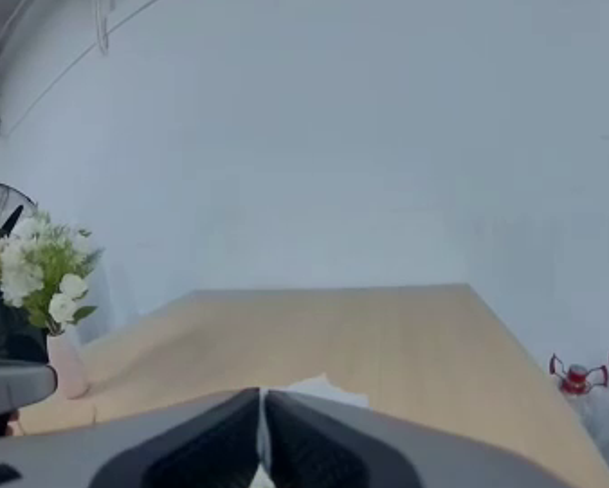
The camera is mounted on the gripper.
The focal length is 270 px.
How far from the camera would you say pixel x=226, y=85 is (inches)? 34.7 inches.
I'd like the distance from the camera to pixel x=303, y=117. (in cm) 83.2 centimeters.
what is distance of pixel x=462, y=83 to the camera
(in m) 0.687 meters.
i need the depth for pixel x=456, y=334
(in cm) 49.2 centimeters.
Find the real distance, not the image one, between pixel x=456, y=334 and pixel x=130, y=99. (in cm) 144.9 centimeters.
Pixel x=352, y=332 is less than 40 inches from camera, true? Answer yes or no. Yes.
